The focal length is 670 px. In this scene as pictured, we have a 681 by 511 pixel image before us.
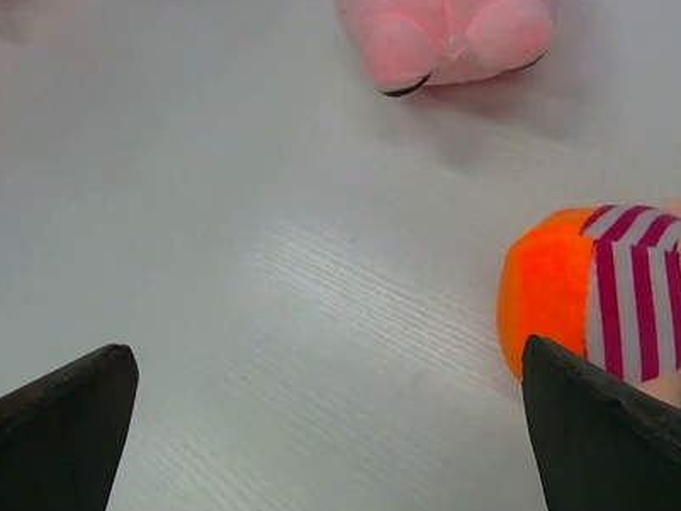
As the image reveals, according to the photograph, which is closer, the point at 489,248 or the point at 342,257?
the point at 489,248

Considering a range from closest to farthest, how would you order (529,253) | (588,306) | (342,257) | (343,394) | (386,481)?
(588,306) < (529,253) < (386,481) < (343,394) < (342,257)

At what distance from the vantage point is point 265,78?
421 millimetres

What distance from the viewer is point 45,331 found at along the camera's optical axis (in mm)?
421

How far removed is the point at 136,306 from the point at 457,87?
22.5 centimetres

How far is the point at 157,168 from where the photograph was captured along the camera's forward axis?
0.430m

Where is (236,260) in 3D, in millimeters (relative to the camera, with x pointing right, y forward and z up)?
(-59, 387, -3)

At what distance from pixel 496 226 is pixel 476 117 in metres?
0.064

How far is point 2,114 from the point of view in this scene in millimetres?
502

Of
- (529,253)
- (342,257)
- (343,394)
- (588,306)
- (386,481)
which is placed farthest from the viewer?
(342,257)

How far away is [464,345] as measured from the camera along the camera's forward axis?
0.324 meters

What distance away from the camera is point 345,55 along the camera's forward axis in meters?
0.405

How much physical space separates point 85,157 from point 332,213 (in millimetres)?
192

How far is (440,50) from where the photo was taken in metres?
0.311

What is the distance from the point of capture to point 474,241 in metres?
0.338

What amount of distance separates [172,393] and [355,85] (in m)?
0.205

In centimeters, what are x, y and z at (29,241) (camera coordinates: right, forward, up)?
(-20.8, 45.1, 0.9)

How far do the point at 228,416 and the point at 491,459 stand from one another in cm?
14.0

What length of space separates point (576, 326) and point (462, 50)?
0.142 m

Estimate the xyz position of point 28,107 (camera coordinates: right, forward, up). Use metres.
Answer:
(-0.229, 0.494, 0.108)

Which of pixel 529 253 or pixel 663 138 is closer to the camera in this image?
pixel 529 253

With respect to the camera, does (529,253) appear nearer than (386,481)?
Yes

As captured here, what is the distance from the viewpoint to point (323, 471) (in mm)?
329
